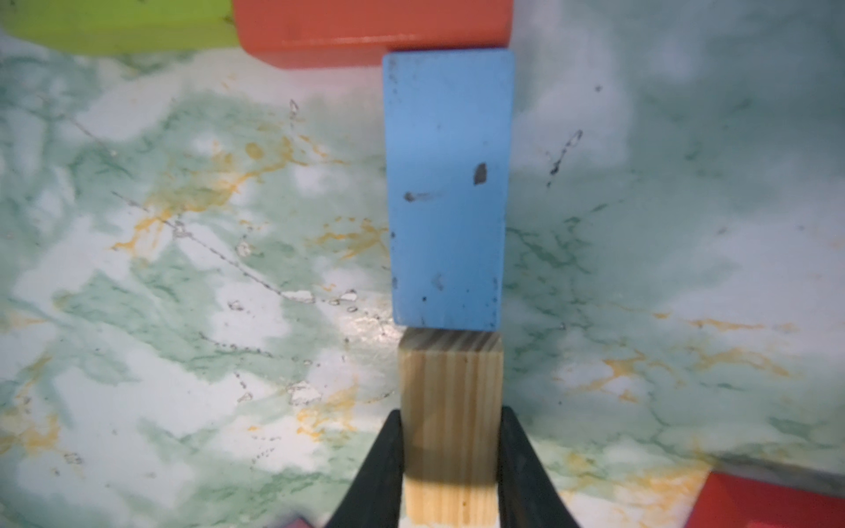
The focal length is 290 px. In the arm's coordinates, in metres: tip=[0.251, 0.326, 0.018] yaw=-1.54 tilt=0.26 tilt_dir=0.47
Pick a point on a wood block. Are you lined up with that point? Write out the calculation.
Wood block: pixel (450, 384)
Where the gripper would land: (440, 426)
Error right in the picture ≈ 0.004 m
Error up in the picture ≈ 0.022 m
Picture right, in the arm's axes = (cos(yaw), sin(yaw)) = (cos(-1.54), sin(-1.54)) = (0.031, -1.000)
Picture up, in the arm's axes = (-sin(yaw), cos(yaw)) = (1.000, 0.031)
Move = error right · picture right + error up · picture up = 0.004 · (0.031, -1.000) + 0.022 · (1.000, 0.031) = (0.022, -0.003) m
Target = tip + move = (0.251, 0.326) + (0.022, -0.003) = (0.273, 0.323) m
Length of the move = √(0.022² + (-0.003)²) = 0.022 m
Lined up (within 0.02 m)? 0.022 ≥ 0.02, so no
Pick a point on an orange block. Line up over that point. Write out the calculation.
Orange block: pixel (365, 27)
Where the gripper would land: (440, 426)
Error right in the picture ≈ -0.016 m
Error up in the picture ≈ 0.101 m
Picture right, in the arm's axes = (cos(yaw), sin(yaw)) = (cos(-1.54), sin(-1.54)) = (0.031, -1.000)
Picture up, in the arm's axes = (-sin(yaw), cos(yaw)) = (1.000, 0.031)
Move = error right · picture right + error up · picture up = -0.016 · (0.031, -1.000) + 0.101 · (1.000, 0.031) = (0.101, 0.019) m
Target = tip + move = (0.251, 0.326) + (0.101, 0.019) = (0.352, 0.345) m
Length of the move = √(0.101² + 0.019²) = 0.103 m
Lined up before moving (within 0.02 m)? 0.103 ≥ 0.02, so no
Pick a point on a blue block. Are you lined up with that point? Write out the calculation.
Blue block: pixel (448, 183)
Where the gripper would land: (440, 426)
Error right in the picture ≈ 0.002 m
Error up in the picture ≈ 0.071 m
Picture right, in the arm's axes = (cos(yaw), sin(yaw)) = (cos(-1.54), sin(-1.54)) = (0.031, -1.000)
Picture up, in the arm's axes = (-sin(yaw), cos(yaw)) = (1.000, 0.031)
Move = error right · picture right + error up · picture up = 0.002 · (0.031, -1.000) + 0.071 · (1.000, 0.031) = (0.071, 0.000) m
Target = tip + move = (0.251, 0.326) + (0.071, 0.000) = (0.322, 0.326) m
Length of the move = √(0.071² + 0.000²) = 0.071 m
Lined up (within 0.02 m)? 0.071 ≥ 0.02, so no
